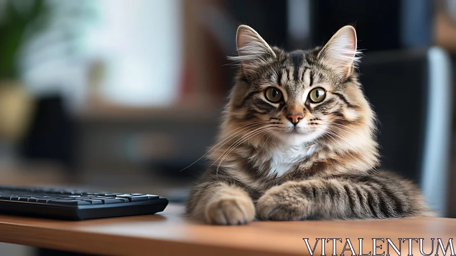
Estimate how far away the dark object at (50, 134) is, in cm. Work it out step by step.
Opposite edges: (47, 95), (47, 160)
Actual size ≈ 23.3 cm
Size in the image = 160 - 95 = 65 px
Focal length ≈ 1090 px
Depth = focal length · actual size / size in the image = 1090 · 23.3 / 65 = 390.7 cm
